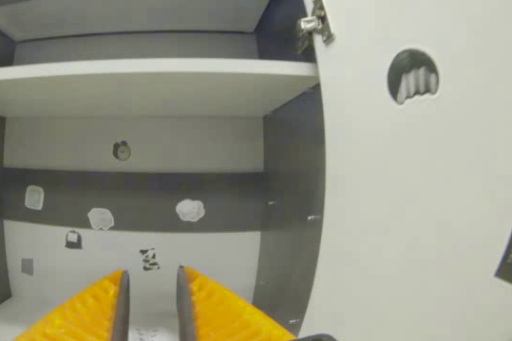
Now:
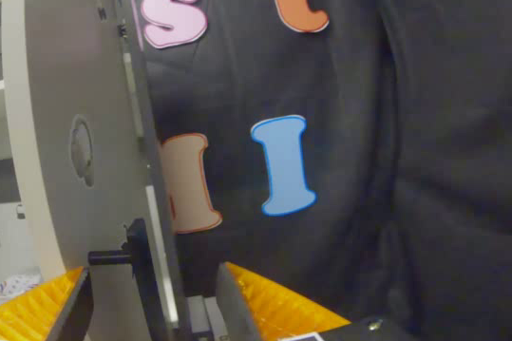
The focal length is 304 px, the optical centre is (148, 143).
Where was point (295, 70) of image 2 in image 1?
hidden
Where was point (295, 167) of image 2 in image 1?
hidden
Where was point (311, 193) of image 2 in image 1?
hidden
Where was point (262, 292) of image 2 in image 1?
on the gripper
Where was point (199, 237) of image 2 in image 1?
hidden
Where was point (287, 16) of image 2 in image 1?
hidden
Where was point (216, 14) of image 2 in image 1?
hidden
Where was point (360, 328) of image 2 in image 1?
on the gripper
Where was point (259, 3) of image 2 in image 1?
hidden
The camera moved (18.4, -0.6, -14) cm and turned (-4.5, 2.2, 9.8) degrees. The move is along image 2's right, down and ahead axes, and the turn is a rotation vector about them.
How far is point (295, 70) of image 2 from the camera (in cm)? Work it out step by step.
Same point in image 1: hidden, so can't triangulate
Depth ~ 73.6 cm
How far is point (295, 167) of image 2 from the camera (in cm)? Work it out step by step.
Same point in image 1: hidden, so can't triangulate
Depth ~ 74.0 cm
